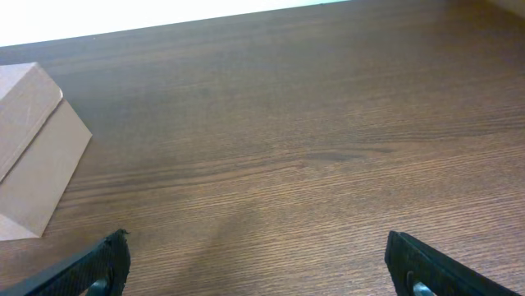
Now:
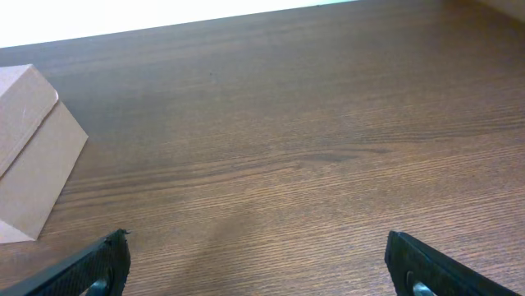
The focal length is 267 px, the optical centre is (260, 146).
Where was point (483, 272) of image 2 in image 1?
[488, 273]
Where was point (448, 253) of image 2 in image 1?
[452, 254]
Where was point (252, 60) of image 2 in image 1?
[255, 59]
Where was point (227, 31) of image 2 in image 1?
[230, 30]
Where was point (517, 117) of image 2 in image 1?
[523, 116]
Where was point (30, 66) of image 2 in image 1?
[35, 64]
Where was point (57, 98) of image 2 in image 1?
[61, 96]
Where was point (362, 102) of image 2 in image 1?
[366, 101]
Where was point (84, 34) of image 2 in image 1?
[87, 33]
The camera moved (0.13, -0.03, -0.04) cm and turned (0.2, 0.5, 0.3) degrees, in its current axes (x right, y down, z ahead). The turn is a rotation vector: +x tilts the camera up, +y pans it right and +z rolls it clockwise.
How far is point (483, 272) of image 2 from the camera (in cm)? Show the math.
Same point in image 1: (488, 273)
Lens distortion: small
Corrected for the turn = (488, 273) rotated by (-0.2, -0.5, -0.3) degrees = (485, 272)
Disparity in x = 485 - 483 = 2 px, too small to triangulate
Depth by eye ≈ 20.0 cm
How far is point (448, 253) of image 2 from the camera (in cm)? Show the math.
Same point in image 1: (452, 254)
Lens distortion: small
Corrected for the turn = (452, 254) rotated by (-0.2, -0.5, -0.3) degrees = (449, 253)
Disparity in x = 449 - 448 = 1 px, too small to triangulate
Depth by eye ≈ 21.1 cm
